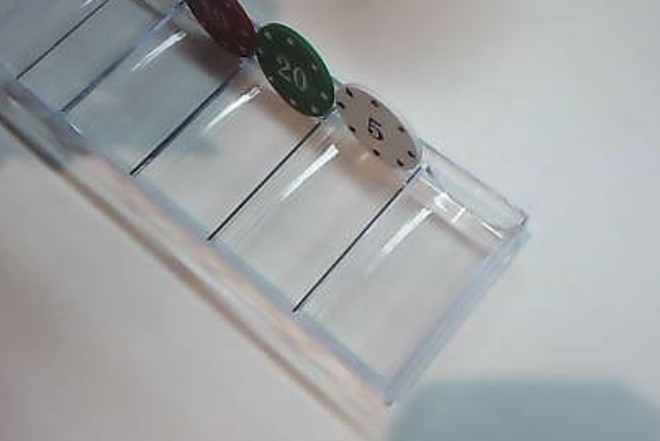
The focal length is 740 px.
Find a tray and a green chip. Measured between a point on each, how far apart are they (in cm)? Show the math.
Tray: at (348, 259), depth ≈ 26.6 cm
Green chip: at (293, 68), depth ≈ 27.1 cm
Gap in the image plane ≈ 7.2 cm
Depth gap = 27.1 - 26.6 = 0.5 cm
Straight-line distance = √(gap in the image plane² + depth gap²) = √(7.2² + 0.5²) = 7.2 cm
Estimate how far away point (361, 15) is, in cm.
30.7
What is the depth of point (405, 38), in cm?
30.1
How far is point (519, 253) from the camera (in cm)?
26.2
